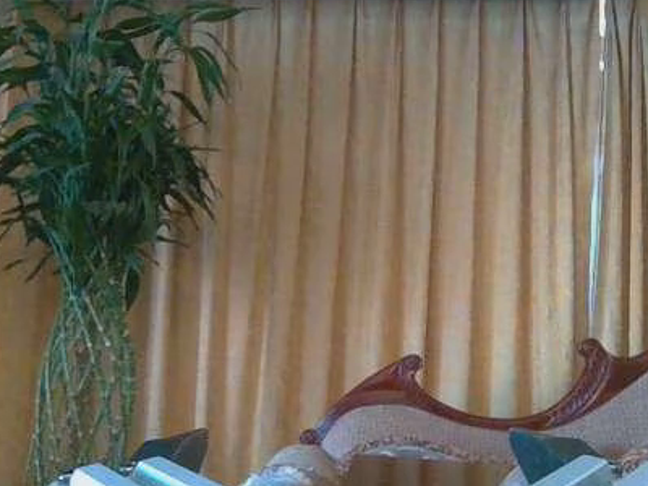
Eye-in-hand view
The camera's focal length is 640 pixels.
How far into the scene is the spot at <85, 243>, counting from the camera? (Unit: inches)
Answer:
I'd say 78.1 in.
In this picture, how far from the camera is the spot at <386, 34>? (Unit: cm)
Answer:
The depth is 272.3 cm.
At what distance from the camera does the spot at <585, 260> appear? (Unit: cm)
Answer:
Roughly 248.2 cm from the viewpoint.
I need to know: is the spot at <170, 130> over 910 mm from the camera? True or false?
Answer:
True
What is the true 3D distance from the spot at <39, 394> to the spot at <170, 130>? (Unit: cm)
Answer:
Around 95.0 cm.
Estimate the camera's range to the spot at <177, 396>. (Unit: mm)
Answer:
Approximately 2590 mm.
